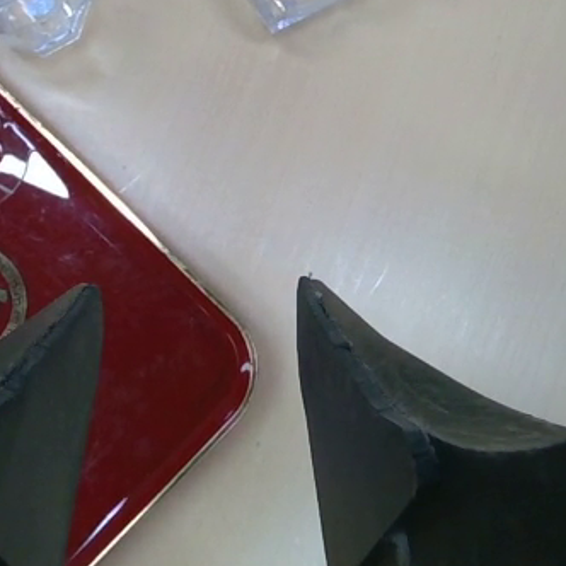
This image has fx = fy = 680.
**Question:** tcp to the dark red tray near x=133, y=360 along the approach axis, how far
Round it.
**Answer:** 6 cm

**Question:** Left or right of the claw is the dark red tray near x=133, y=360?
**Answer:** Left

